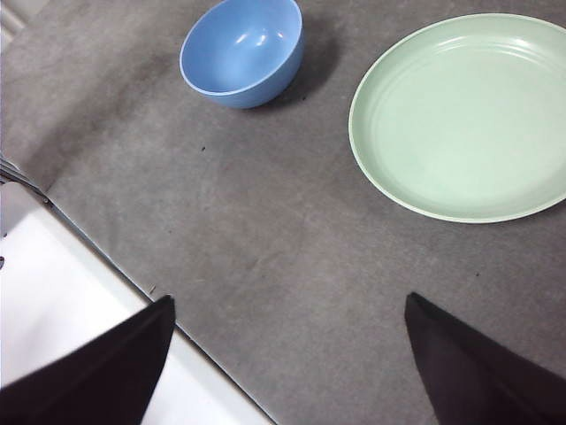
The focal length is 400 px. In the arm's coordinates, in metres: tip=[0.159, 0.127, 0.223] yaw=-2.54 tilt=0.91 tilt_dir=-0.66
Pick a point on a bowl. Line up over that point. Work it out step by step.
Bowl: at (243, 50)
Spot straight below the gripper: (389, 374)
Error right in the image ≈ -0.126 m
Error up in the image ≈ 0.351 m
Image right, in the arm's axes = (cos(yaw), sin(yaw)) = (cos(-2.54), sin(-2.54)) = (-0.824, -0.566)
Image up, in the arm's axes = (-sin(yaw), cos(yaw)) = (0.566, -0.824)
Move = error right * image right + error up * image up = -0.126 * (-0.824, -0.566) + 0.351 * (0.566, -0.824) = (0.302, -0.218) m
Target = tip + move = (0.159, 0.127) + (0.302, -0.218) = (0.461, -0.091) m
Length of the move = sqrt(0.302^2 + (-0.218)^2) = 0.372 m
Lined up already (within 0.02 m)? 0.372 >= 0.02, so no
